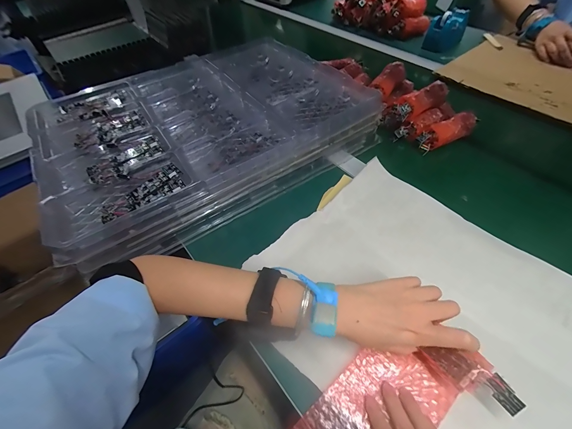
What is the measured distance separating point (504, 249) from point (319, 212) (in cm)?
25.9

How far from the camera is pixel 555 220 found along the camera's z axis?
0.47 metres

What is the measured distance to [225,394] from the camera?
1.648 ft

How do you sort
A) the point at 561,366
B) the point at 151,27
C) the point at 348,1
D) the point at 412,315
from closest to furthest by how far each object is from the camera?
1. the point at 412,315
2. the point at 561,366
3. the point at 151,27
4. the point at 348,1

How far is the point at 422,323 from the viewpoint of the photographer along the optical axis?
0.843 feet

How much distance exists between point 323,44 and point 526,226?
1.18m

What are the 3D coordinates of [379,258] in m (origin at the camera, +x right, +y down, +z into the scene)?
(0.134, 0.062, 0.387)

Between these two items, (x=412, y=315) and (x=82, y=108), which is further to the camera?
(x=82, y=108)

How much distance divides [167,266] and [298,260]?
17.6 centimetres

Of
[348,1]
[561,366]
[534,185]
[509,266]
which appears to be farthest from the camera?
[348,1]

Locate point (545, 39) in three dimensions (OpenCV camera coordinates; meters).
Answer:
(0.663, -0.447, 0.692)

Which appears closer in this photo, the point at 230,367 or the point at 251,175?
the point at 251,175

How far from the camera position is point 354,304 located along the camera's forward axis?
0.27 m

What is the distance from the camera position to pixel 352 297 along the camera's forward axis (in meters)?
0.27

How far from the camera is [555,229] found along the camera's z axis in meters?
0.47

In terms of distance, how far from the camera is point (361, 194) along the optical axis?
0.44 metres

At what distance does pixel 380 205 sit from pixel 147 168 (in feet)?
1.21

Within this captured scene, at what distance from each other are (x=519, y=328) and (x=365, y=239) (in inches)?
8.10

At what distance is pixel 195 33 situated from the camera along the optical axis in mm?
763

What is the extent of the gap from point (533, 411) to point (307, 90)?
0.57m

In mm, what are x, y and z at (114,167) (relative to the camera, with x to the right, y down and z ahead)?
(-263, -73, 416)

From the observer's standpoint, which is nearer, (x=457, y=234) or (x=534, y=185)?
(x=457, y=234)

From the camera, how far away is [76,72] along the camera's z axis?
0.76 m
